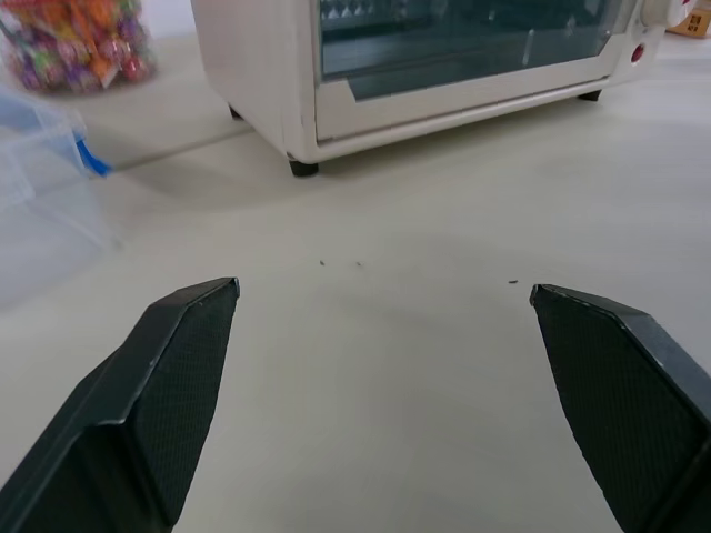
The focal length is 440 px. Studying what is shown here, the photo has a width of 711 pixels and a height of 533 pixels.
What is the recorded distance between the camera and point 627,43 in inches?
13.35

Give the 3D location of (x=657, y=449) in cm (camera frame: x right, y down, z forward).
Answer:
(4.4, 2.7, 6.3)

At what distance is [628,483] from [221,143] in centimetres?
33.9

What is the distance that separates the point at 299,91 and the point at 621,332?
0.22 meters

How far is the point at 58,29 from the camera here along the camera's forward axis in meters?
0.41

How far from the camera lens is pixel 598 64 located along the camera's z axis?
1.112 feet

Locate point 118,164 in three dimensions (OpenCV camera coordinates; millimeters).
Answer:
(-176, -77, 324)

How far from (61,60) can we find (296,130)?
0.32 metres

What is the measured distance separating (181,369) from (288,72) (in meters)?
0.21

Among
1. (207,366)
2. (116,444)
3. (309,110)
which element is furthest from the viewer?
(309,110)

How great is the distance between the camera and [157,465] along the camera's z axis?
6.3 cm

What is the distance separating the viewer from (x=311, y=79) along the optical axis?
24.2 cm

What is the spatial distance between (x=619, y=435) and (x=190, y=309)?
0.244 ft

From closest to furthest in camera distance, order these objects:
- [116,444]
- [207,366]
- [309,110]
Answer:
[116,444] → [207,366] → [309,110]

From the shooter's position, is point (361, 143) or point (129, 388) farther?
point (361, 143)

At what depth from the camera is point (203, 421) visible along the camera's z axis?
0.258ft

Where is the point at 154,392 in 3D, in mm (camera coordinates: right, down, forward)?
(-29, 18, 62)

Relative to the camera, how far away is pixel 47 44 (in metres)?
0.41

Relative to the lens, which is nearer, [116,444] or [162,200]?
[116,444]

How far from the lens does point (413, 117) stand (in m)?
0.28

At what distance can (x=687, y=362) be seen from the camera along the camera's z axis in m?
0.07

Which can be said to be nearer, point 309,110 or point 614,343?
point 614,343

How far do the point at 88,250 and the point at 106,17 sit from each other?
300 millimetres
